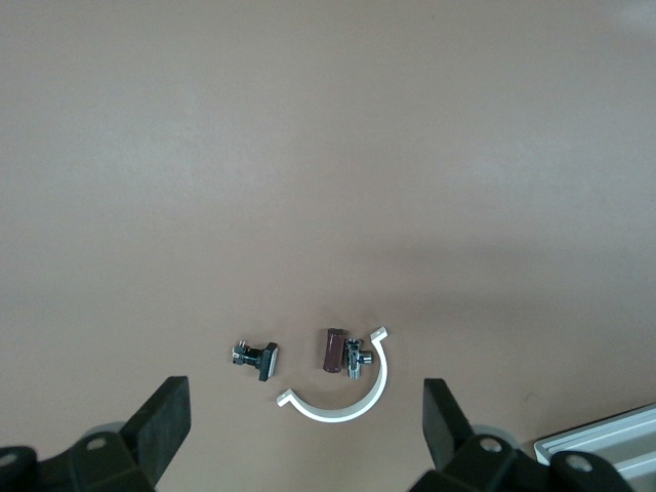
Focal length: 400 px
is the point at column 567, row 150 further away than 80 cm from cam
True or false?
False
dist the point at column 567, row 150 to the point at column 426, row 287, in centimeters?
29.5 cm
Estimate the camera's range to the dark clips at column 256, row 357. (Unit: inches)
23.3 in
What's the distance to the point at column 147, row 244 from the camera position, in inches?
22.7 in
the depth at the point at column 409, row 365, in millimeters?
623 mm
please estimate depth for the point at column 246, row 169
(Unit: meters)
0.571 m
